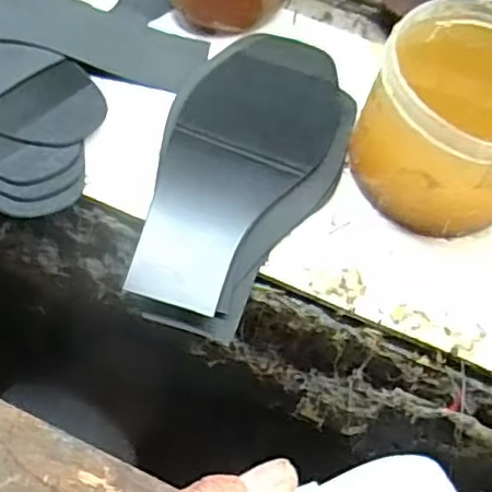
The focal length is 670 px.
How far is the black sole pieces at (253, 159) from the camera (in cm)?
38.0
